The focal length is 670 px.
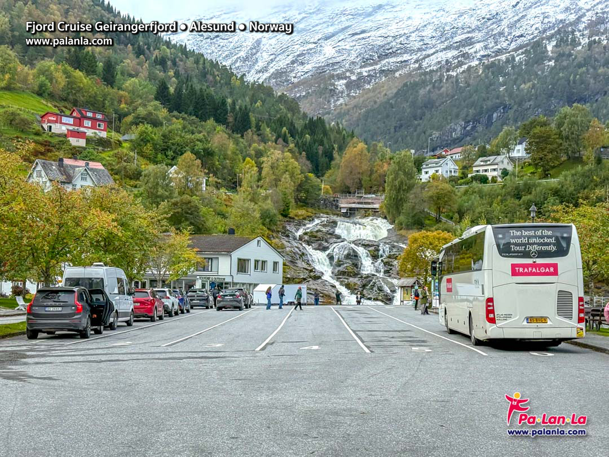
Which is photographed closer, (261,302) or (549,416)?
(549,416)

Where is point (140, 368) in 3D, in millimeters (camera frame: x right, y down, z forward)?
(-3728, 3189, 15242)

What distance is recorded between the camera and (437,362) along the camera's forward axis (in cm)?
1680

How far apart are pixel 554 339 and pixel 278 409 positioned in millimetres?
12589

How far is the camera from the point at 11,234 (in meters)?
25.8

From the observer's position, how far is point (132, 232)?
4269 cm

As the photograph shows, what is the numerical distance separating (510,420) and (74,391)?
7297 mm

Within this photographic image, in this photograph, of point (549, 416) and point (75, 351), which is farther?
point (75, 351)

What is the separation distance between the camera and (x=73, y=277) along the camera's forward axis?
29.2 metres

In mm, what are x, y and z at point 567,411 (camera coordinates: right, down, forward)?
(3943, 2743, 10039)

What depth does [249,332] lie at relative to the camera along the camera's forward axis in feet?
94.4

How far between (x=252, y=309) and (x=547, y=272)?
40.8 m

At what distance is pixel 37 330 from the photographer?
78.2ft

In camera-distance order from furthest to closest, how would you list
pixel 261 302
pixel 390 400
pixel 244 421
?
pixel 261 302, pixel 390 400, pixel 244 421

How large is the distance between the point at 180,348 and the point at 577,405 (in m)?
13.2

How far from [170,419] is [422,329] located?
23379 mm

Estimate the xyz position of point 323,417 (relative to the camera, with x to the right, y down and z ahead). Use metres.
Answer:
(0.28, 2.68, 9.49)

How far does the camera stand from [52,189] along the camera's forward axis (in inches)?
1389

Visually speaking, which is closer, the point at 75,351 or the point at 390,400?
the point at 390,400

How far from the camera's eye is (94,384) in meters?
12.7

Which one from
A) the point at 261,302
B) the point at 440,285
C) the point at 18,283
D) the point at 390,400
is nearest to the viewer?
the point at 390,400

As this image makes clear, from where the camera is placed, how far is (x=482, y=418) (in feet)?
31.2

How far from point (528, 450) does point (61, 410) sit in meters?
6.53
